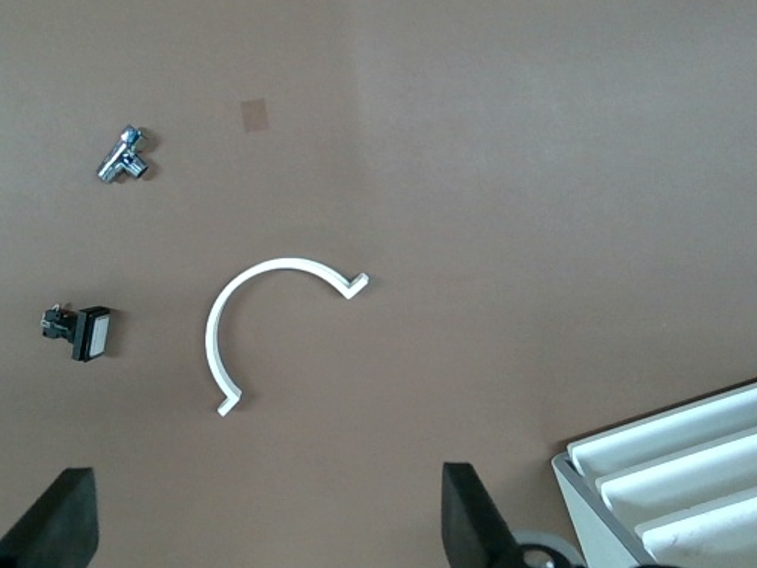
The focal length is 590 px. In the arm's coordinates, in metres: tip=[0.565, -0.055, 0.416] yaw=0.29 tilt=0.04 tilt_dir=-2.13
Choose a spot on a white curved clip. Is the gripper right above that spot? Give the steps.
White curved clip: pixel (292, 263)
Spot straight below the gripper: (311, 271)
Gap right in the image ≈ -0.019 m
Gap up in the image ≈ 0.008 m
Image right, in the arm's axes = (cos(yaw), sin(yaw)) = (cos(0.29), sin(0.29)) = (0.958, 0.286)
Image up, in the arm's axes = (-sin(yaw), cos(yaw)) = (-0.286, 0.958)
Move = gap right * image right + gap up * image up = -0.019 * (0.958, 0.286) + 0.008 * (-0.286, 0.958) = (-0.020, 0.002) m
Goal = tip + move = (0.565, -0.055) + (-0.020, 0.002) = (0.545, -0.053) m
Distance to move = sqrt((-0.020)^2 + 0.002^2) = 0.02010 m
Lined up (within 0.02 m)? 0.02010 >= 0.02, so no
